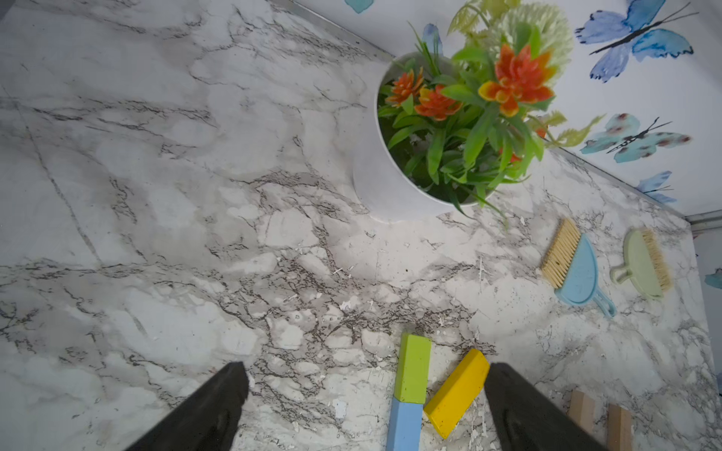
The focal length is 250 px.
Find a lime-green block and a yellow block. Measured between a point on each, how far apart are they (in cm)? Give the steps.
Lime-green block: at (412, 371), depth ≈ 26.3 cm
Yellow block: at (452, 400), depth ≈ 27.2 cm
Difference across the image ≈ 5.6 cm
Depth difference = 27.2 - 26.3 = 0.9 cm
Total distance = sqrt(difference across the image^2 + depth difference^2) = sqrt(5.6^2 + 0.9^2) = 5.7 cm
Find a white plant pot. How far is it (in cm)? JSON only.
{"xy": [395, 201], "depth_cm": 21.9}
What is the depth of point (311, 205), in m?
0.274
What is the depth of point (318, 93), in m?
0.303
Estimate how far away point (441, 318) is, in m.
0.305
